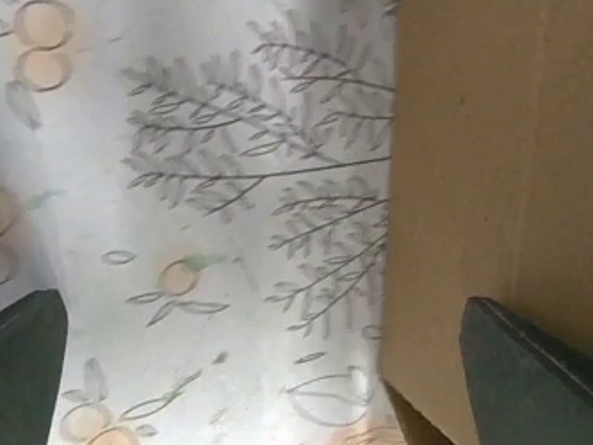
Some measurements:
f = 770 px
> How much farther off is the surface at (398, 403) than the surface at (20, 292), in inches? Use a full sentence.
Depth-wise, the surface at (398, 403) exceeds the surface at (20, 292) by 1.6 inches.
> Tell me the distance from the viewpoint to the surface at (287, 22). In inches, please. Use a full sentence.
From the lens, the surface at (287, 22) is about 6.3 inches away.
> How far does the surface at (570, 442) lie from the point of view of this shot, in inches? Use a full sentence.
The camera sees the surface at (570, 442) at a depth of 3.8 inches.
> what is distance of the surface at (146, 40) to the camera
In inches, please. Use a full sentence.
The camera sees the surface at (146, 40) at a depth of 5.8 inches.
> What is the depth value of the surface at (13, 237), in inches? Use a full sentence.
The camera's distance to the surface at (13, 237) comes out to 5.7 inches.
